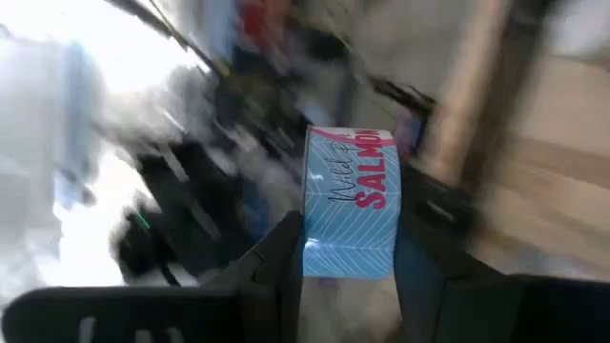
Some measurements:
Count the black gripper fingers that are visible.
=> two fingers
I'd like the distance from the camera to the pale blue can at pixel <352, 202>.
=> 0.104 m.
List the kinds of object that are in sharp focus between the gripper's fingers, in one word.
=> can
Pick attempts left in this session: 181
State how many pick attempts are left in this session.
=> 181 pick attempts
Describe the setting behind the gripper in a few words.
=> a blurry, cluttered indoor space
